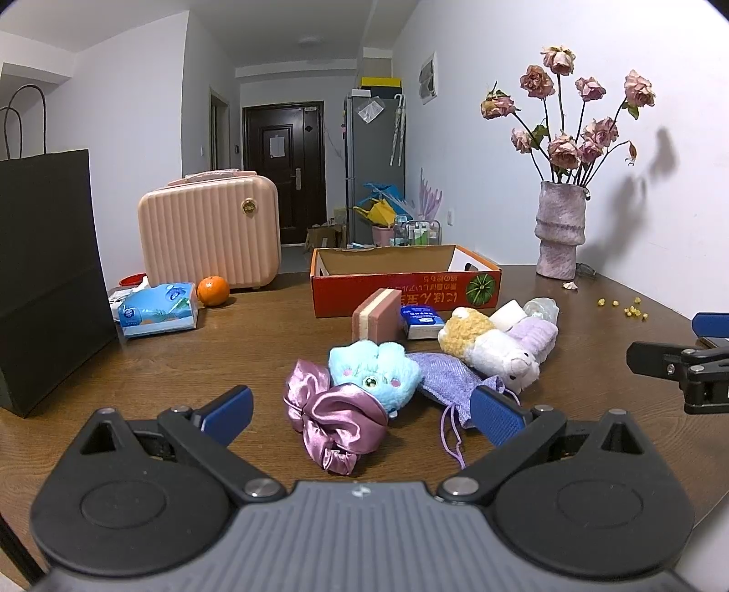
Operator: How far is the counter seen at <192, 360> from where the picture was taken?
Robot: 425 millimetres
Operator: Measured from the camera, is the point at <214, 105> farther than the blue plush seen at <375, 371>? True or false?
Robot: True
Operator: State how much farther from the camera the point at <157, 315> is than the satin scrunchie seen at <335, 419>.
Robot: 216 millimetres
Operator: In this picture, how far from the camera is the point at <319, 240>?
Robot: 4404 millimetres
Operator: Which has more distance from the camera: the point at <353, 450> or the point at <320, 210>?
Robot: The point at <320, 210>
